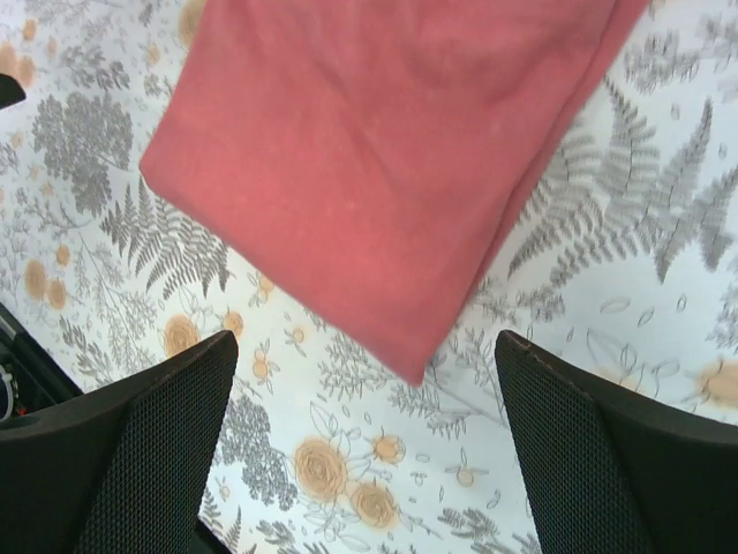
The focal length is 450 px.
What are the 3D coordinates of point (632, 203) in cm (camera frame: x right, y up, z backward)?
(12.0, 3.6, -20.6)

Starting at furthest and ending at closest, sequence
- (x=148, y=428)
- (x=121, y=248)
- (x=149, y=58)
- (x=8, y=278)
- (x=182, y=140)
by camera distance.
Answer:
(x=8, y=278) → (x=121, y=248) → (x=149, y=58) → (x=182, y=140) → (x=148, y=428)

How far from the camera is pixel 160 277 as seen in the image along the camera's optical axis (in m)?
0.358

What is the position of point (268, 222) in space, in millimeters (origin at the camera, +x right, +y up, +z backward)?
(-62, 36, -276)

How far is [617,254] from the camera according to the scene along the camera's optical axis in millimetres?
209

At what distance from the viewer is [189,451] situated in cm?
11.0

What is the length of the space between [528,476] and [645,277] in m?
0.132

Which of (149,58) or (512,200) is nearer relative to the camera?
(512,200)

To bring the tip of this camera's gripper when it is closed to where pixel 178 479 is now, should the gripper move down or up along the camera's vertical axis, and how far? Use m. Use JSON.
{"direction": "down", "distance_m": 0.026}

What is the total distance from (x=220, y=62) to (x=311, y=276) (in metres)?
0.152

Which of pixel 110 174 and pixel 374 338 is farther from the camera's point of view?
pixel 110 174

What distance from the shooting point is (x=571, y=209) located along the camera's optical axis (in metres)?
0.217

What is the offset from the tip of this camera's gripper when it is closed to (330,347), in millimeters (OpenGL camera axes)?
(-23, -22, -136)

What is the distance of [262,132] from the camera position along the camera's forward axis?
0.278 m

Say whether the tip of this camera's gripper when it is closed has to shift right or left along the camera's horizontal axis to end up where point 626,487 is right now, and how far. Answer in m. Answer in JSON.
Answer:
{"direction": "right", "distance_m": 0.043}

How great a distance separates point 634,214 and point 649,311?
45 mm

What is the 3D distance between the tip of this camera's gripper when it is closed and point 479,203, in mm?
99

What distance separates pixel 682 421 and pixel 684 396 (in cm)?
15.4

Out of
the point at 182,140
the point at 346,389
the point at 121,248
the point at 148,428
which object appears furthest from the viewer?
the point at 121,248

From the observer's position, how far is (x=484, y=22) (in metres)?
0.209

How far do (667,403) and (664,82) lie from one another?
14.3cm

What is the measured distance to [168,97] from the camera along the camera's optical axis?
34.5cm

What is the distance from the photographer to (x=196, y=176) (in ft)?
0.980

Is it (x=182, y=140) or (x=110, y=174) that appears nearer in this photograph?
(x=182, y=140)

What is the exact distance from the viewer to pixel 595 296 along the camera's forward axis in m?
0.214

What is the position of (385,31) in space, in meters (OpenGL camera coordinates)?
(0.008, 0.127, -0.229)

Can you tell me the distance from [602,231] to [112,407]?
0.208 m
